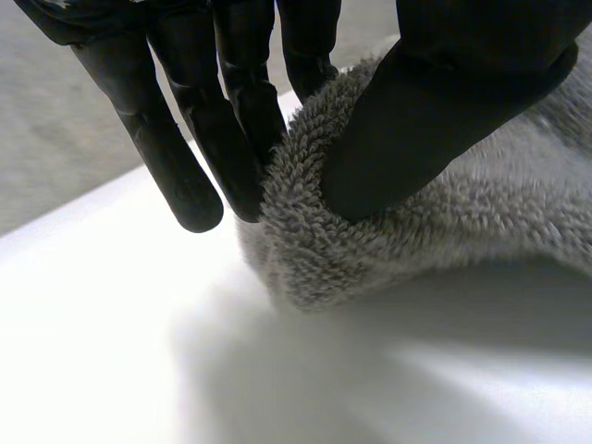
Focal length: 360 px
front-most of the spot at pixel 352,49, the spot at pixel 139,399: spot at pixel 139,399
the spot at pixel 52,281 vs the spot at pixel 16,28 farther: spot at pixel 16,28
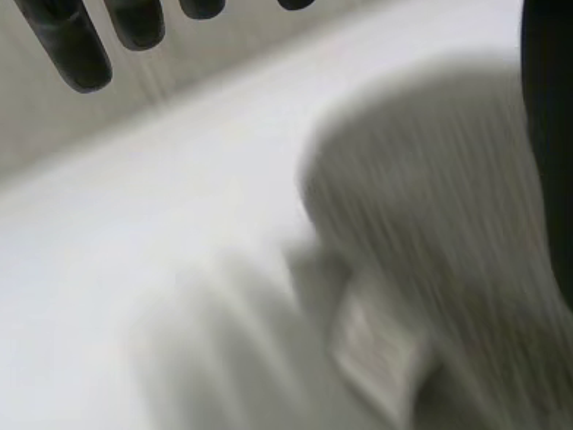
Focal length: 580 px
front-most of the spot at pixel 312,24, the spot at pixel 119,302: spot at pixel 119,302
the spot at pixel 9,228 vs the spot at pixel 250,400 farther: spot at pixel 9,228
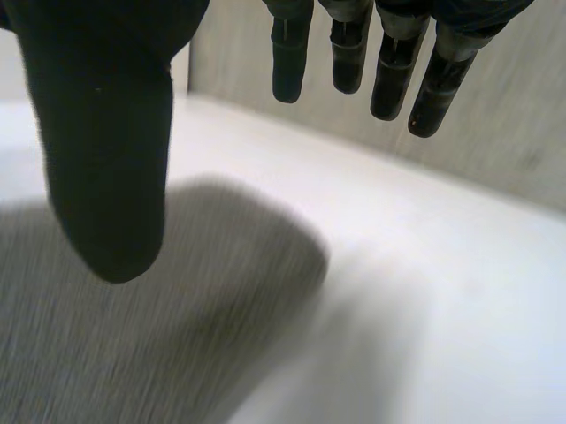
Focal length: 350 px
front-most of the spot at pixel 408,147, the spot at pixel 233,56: spot at pixel 408,147
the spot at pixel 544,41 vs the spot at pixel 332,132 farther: spot at pixel 332,132
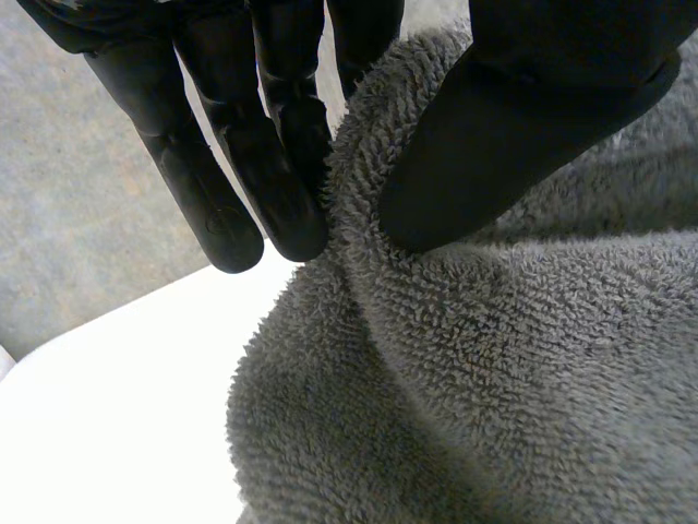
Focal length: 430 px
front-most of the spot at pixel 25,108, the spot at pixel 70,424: spot at pixel 70,424
